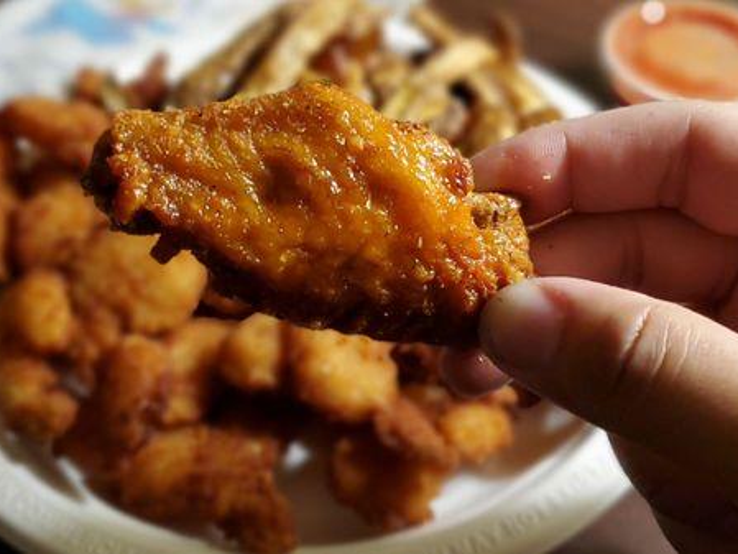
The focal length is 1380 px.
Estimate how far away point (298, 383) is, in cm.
35.1
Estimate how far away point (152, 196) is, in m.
0.25
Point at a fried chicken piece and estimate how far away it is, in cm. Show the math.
Location: (318, 212)
Edge pixels: (97, 147), (528, 272)
Size in pixels = sqrt((528 - 97)^2 + (272 - 147)^2) = 449 px
True size: about 8.2 cm
Distance from the camera = focal length * true size / size in pixels = 1380 * 8.2 / 449 = 25.2 cm
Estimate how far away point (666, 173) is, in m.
0.31
